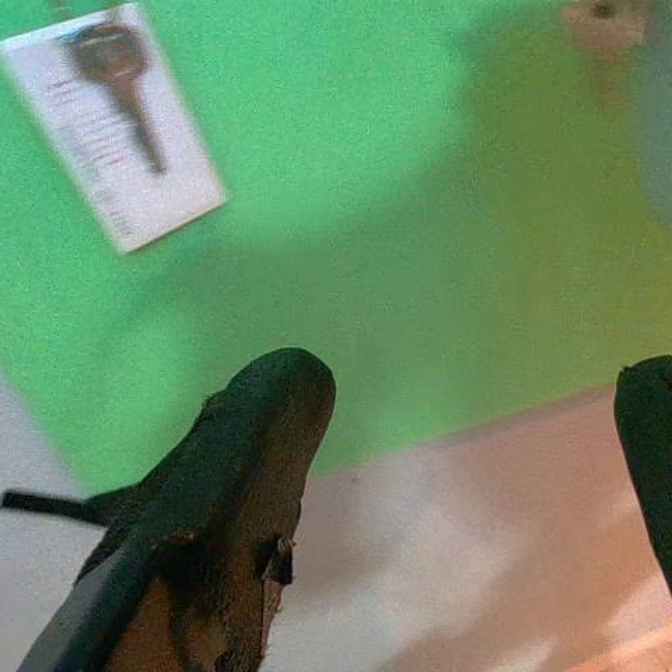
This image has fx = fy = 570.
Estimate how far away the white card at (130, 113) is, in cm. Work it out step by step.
Actual size ≈ 4.4 cm
Edges: (58, 150), (178, 90)
Size in pixels = √((178 − 58)² + (150 − 90)²) = 134 px
Distance = focal length × actual size / size in pixels = 570 × 4.4 / 134 = 18.7 cm
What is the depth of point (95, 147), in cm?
18.8
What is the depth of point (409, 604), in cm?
43.2
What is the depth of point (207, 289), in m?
0.237
